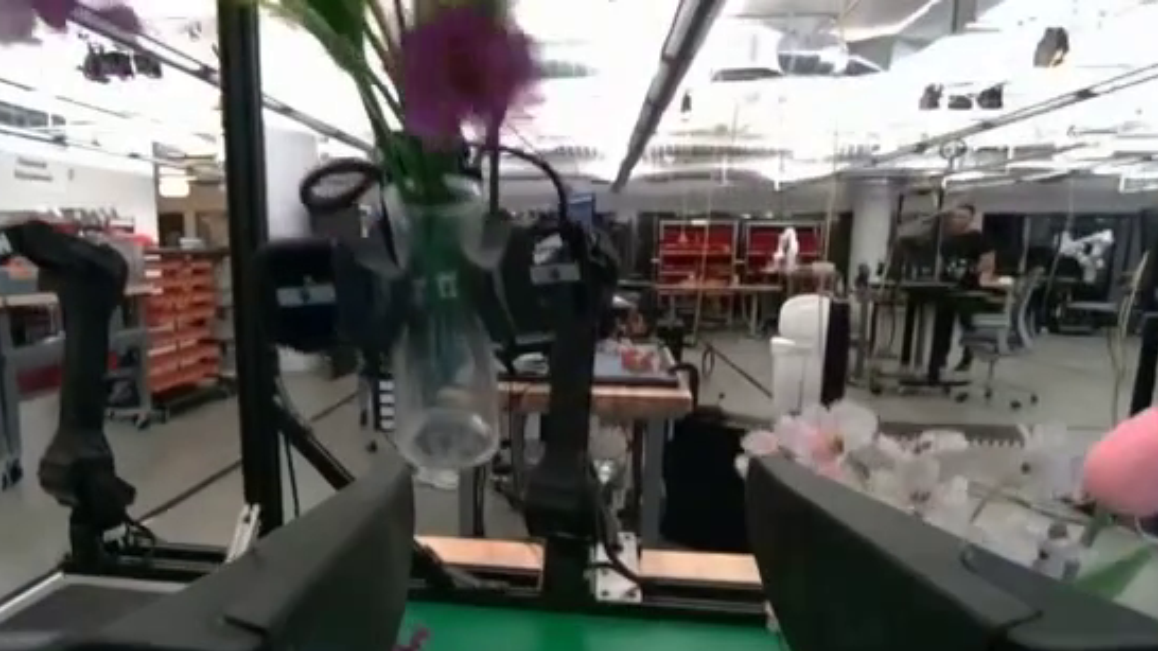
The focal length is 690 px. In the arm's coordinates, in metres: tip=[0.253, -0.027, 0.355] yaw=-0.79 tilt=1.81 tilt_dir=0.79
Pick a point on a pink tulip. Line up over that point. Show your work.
Pink tulip: pixel (1135, 459)
Where the gripper would land: below the picture
Gap right in the picture ≈ 0.259 m
Gap up in the picture ≈ 0.176 m
Picture right, in the arm's axes = (cos(yaw), sin(yaw)) = (cos(-0.79), sin(-0.79)) = (0.704, -0.710)
Picture up, in the arm's axes = (-sin(yaw), cos(yaw)) = (0.710, 0.704)
Move = gap right * picture right + gap up * picture up = 0.259 * (0.704, -0.710) + 0.176 * (0.710, 0.704) = (0.307, -0.060) m
New position = tip + move = (0.253, -0.027) + (0.307, -0.060) = (0.560, -0.087) m
Length of the move = sqrt(0.307^2 + (-0.060)^2) = 0.313 m
Lined up already (within 0.02 m)? 0.313 >= 0.02, so no
